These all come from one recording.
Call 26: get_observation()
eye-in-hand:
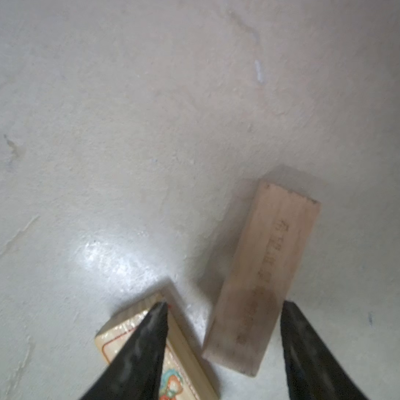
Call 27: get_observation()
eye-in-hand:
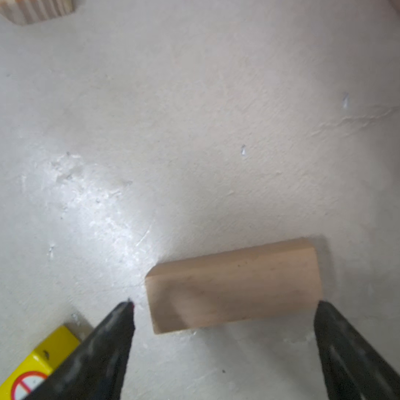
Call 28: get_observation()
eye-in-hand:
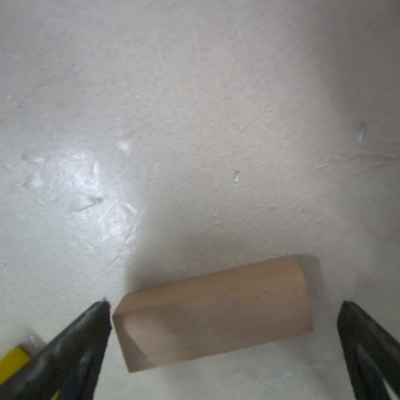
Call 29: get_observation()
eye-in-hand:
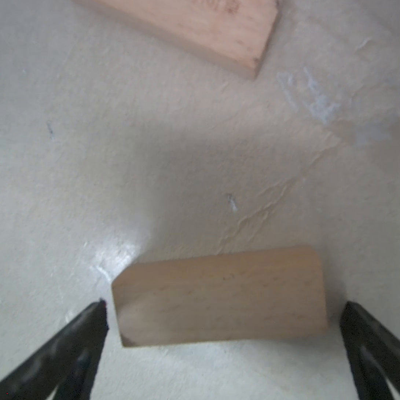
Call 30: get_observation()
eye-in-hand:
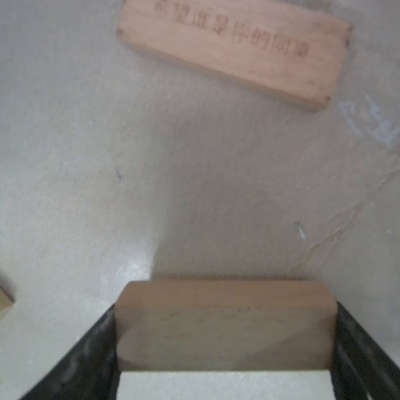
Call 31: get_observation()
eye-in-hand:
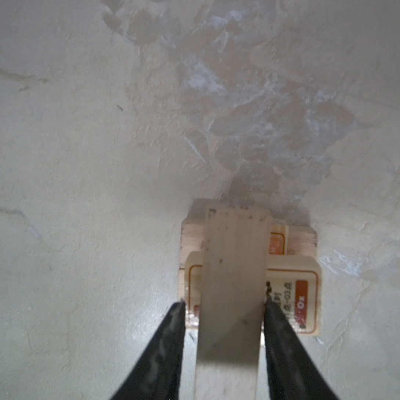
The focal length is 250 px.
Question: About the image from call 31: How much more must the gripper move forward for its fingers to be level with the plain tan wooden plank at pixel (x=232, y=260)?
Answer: 8mm

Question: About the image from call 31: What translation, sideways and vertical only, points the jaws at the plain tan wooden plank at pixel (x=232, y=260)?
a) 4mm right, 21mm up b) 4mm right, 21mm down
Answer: a

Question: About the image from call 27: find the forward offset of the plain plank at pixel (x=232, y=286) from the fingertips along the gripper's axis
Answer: 16mm

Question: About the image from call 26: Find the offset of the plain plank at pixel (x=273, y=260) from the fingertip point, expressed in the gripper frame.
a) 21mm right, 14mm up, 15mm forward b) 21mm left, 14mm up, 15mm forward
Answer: a

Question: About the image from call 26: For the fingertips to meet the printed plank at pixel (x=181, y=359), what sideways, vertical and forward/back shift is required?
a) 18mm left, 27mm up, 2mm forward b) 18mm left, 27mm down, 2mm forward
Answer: b

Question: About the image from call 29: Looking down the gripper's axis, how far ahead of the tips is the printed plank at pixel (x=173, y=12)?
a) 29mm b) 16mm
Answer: a

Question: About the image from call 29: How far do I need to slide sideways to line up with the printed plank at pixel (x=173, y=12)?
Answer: 15mm left

